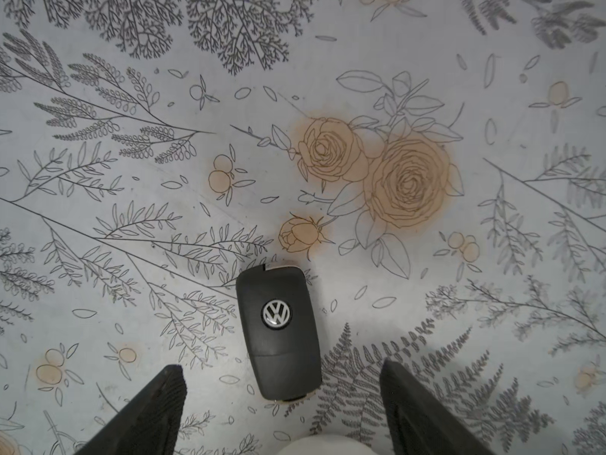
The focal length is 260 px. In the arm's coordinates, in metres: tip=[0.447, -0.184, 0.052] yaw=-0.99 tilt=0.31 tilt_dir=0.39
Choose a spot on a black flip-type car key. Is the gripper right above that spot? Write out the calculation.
Black flip-type car key: at (275, 304)
Spot straight below the gripper: (275, 340)
Offset right in the picture ~ 0.000 m
Offset up in the picture ~ 0.017 m
Picture right, in the arm's axes = (cos(yaw), sin(yaw)) = (cos(-0.99), sin(-0.99)) = (0.549, -0.836)
Picture up, in the arm's axes = (-sin(yaw), cos(yaw)) = (0.836, 0.549)
Move = offset right * picture right + offset up * picture up = 0.000 * (0.549, -0.836) + 0.017 * (0.836, 0.549) = (0.014, 0.009) m
Target = tip + move = (0.447, -0.184) + (0.014, 0.009) = (0.461, -0.175) m
Length of the move = sqrt(0.014**2 + 0.009**2) = 0.017 m
Lined up (within 0.02 m)? 0.017 < 0.02, so yes
